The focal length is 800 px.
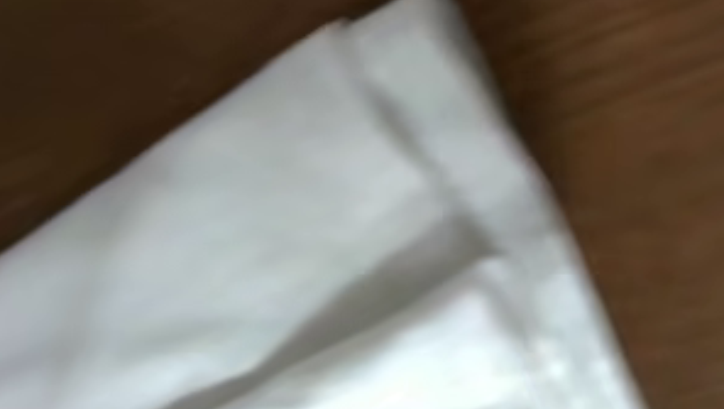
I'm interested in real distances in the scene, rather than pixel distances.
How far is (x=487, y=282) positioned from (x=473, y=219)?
0.015 metres

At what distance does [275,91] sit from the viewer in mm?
195

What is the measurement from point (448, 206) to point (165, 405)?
9.8 centimetres

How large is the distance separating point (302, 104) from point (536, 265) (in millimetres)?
66

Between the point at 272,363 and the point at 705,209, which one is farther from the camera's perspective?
the point at 272,363

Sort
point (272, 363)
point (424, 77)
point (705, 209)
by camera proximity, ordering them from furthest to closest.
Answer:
point (272, 363), point (424, 77), point (705, 209)

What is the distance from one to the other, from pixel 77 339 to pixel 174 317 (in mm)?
32

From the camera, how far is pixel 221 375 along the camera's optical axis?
0.697ft

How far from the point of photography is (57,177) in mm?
225

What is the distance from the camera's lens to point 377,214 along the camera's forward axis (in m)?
0.188

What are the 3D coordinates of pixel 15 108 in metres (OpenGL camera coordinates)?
(-0.088, 0.024, -0.228)

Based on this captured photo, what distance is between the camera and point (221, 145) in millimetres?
203

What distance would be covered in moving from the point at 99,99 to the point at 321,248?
70 millimetres

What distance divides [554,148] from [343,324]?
67 mm

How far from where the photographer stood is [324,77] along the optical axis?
0.189 metres

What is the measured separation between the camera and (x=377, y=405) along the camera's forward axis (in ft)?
0.638

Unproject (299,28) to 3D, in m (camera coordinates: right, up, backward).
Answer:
(-0.013, 0.040, -0.190)

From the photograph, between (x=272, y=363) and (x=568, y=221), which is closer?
(x=568, y=221)

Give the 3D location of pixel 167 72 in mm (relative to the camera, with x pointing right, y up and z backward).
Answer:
(-46, 32, -207)

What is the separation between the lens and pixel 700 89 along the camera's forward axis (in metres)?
0.154

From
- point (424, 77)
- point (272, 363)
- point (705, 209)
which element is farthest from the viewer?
point (272, 363)

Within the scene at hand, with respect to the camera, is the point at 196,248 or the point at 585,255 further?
the point at 196,248

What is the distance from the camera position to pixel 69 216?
0.738 ft
